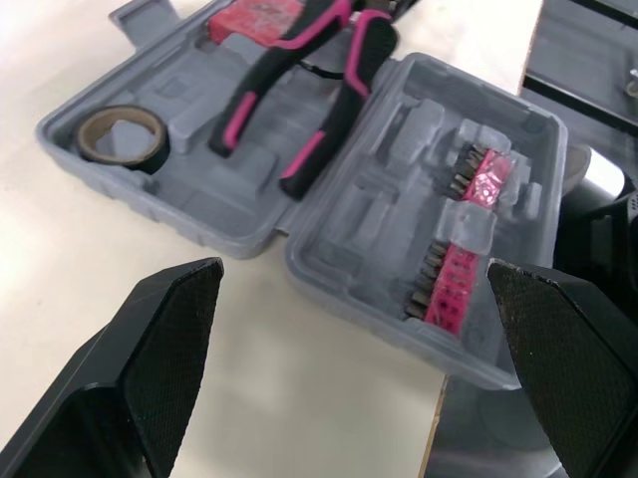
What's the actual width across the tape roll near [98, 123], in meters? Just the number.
0.044
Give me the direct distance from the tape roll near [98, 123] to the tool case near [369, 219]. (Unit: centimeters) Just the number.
14.7
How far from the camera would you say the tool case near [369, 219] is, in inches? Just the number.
8.1
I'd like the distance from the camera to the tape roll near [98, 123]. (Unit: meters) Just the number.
0.198
